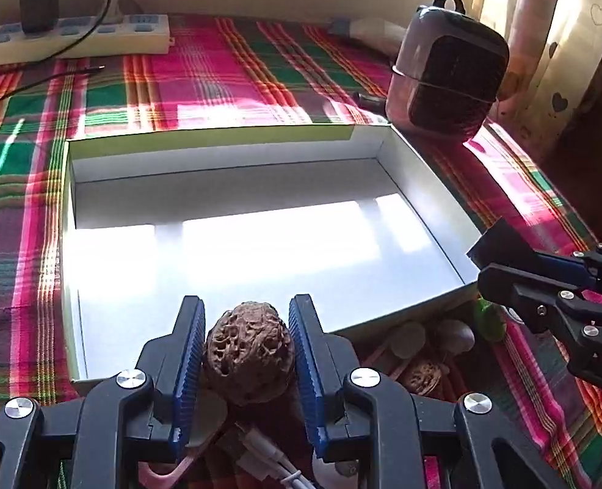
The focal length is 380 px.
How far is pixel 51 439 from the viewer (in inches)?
2.28

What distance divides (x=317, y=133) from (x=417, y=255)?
112 millimetres

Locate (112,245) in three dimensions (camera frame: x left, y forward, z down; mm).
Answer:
(103, 188, 2)

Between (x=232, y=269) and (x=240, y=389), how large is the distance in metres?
0.11

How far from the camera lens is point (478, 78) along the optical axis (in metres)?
0.31

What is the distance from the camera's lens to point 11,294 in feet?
0.50

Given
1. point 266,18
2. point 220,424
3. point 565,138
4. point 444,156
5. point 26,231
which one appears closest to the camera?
point 220,424

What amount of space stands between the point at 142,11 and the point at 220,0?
0.372 ft

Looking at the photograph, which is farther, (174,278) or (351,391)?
(174,278)

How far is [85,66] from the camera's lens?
30.1 cm

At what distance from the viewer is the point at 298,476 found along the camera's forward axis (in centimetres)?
13.8

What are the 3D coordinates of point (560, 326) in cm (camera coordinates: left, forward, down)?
(-11.2, 13.0, 3.7)

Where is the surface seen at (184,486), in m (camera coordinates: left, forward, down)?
(0.044, 0.130, 0.104)

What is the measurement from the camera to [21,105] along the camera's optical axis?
0.24m

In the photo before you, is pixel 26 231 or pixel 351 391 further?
pixel 26 231

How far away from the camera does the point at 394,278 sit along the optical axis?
23.3cm

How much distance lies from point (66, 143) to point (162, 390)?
172mm

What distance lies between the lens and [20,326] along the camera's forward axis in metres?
0.14

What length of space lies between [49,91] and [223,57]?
0.20m

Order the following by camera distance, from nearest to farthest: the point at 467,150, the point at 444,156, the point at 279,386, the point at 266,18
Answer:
the point at 279,386 < the point at 444,156 < the point at 467,150 < the point at 266,18

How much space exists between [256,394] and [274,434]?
7.0 cm

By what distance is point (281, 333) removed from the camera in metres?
0.11
